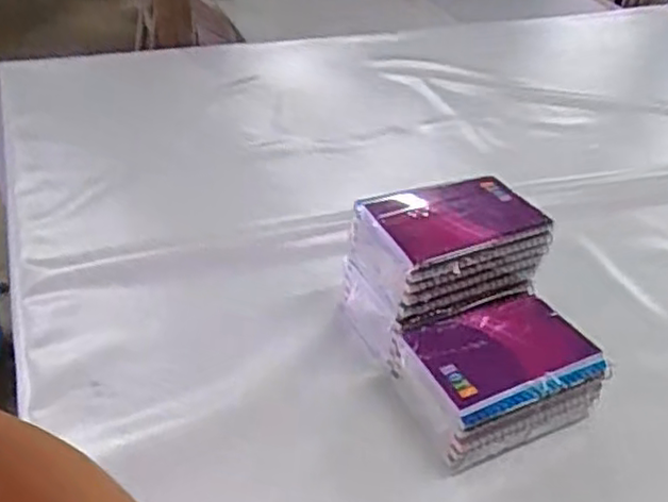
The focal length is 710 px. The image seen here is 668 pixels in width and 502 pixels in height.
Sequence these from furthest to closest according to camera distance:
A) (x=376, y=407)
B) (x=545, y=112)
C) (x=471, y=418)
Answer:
(x=545, y=112) → (x=376, y=407) → (x=471, y=418)

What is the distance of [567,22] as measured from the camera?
132.7cm

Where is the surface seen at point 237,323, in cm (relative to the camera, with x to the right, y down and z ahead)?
(-8.5, 6.4, 62.5)

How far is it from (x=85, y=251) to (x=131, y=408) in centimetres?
21.6

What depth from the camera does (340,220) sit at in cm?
74.1

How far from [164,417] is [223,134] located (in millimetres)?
479

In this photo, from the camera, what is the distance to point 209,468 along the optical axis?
51.2cm

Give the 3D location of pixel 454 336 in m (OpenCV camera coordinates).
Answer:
(0.095, 0.067, 0.556)

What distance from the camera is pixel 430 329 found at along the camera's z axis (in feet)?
1.839

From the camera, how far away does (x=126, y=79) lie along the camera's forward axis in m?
1.043

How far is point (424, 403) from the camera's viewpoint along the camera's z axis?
51.2cm

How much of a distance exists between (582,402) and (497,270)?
11.7cm

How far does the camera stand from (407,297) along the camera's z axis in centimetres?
53.4

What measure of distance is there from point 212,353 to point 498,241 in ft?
0.822

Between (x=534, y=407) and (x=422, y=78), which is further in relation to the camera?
(x=422, y=78)

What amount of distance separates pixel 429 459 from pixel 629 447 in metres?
0.157

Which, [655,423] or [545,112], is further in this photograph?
[545,112]

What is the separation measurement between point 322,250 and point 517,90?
1.722 feet

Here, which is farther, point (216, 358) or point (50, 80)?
point (50, 80)

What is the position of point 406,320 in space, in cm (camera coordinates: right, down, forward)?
(5.7, 5.4, 55.0)

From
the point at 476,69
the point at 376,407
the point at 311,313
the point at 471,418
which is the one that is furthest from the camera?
the point at 476,69

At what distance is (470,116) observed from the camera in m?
0.981

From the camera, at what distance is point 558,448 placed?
1.724 feet
